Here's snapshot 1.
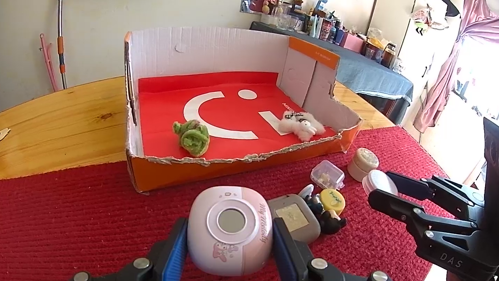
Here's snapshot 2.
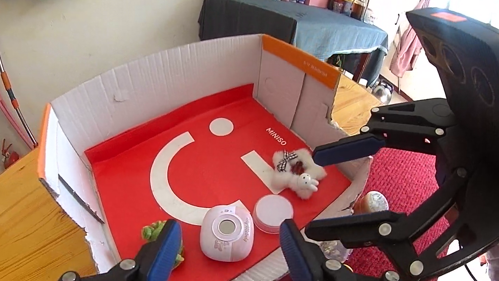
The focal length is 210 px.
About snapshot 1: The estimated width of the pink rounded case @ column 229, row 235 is 42 mm.
